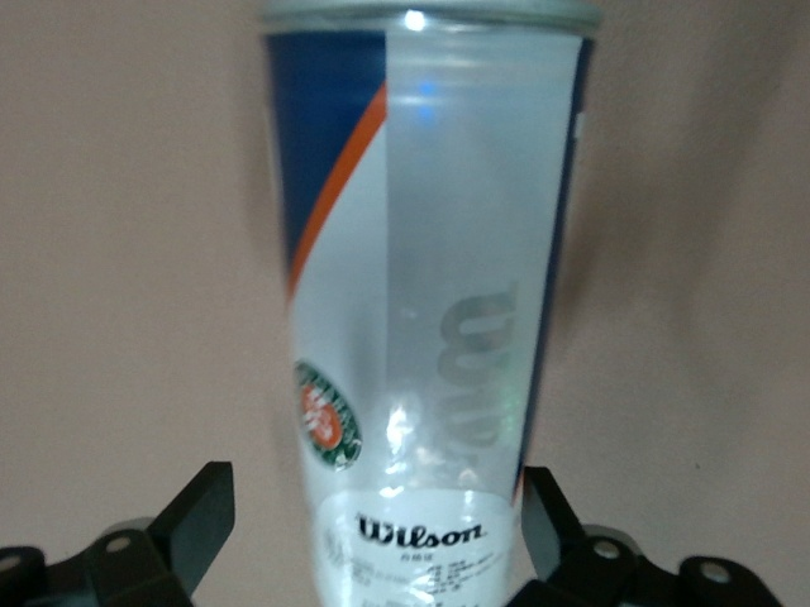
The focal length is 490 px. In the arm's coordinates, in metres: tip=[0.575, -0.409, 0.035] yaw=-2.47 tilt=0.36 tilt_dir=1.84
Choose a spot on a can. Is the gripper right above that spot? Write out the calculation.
Can: at (425, 316)
Going straight down, the gripper lands at: (378, 494)
Gap right in the picture ≈ 0.020 m
Gap up in the picture ≈ 0.080 m
Picture right, in the arm's axes = (cos(yaw), sin(yaw)) = (cos(-2.47), sin(-2.47)) = (-0.783, -0.622)
Picture up, in the arm's axes = (-sin(yaw), cos(yaw)) = (0.622, -0.783)
Move = gap right × picture right + gap up × picture up = 0.020 × (-0.783, -0.622) + 0.080 × (0.622, -0.783) = (0.034, -0.075) m
New position = tip + move = (0.575, -0.409) + (0.034, -0.075) = (0.609, -0.484) m
Distance to move = √(0.034² + (-0.075)²) = 0.082 m
Lined up (within 0.02 m)? 0.082 ≥ 0.02, so no
